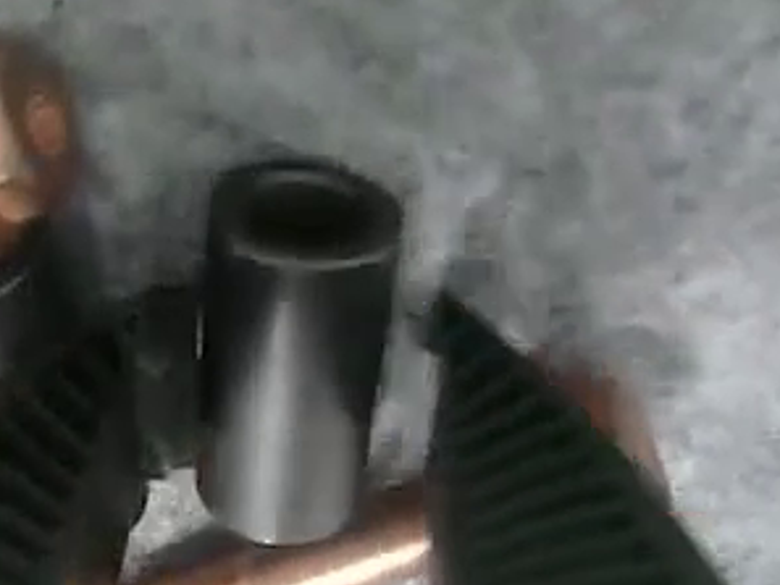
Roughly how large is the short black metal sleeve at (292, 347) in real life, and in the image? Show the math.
Real size ≈ 3.7 cm
Endpoints: (273, 544), (311, 161)
Apparent size = √((311 - 273)² + (544 - 161)²) = 385 px
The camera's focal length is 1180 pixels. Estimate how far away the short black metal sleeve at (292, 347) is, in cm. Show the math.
Distance = focal length × real size / apparent size = 1180 × 3.7 / 385 = 11.3 cm
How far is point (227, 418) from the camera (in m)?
0.111
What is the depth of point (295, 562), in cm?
13.5
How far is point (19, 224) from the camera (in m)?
0.106
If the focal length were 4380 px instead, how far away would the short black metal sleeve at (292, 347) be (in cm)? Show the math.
Distance = focal length × real size / apparent size = 4380 × 3.7 / 385 = 42.1 cm
